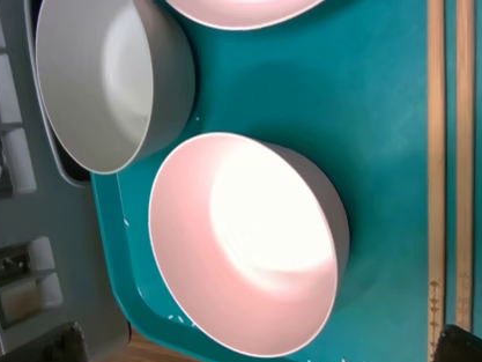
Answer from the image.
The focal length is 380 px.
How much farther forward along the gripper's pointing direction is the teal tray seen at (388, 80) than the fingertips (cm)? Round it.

11 centimetres

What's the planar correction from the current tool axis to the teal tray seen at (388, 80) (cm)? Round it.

6 centimetres to the right and 5 centimetres up

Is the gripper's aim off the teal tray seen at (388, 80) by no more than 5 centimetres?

Nope

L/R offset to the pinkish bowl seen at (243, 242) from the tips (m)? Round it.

0.01 metres to the left

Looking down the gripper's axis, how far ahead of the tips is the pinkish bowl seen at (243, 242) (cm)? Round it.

14 centimetres

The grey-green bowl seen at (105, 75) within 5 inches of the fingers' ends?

Nope

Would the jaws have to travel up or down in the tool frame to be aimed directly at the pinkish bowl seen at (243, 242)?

Down

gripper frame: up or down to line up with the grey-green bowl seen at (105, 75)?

Up

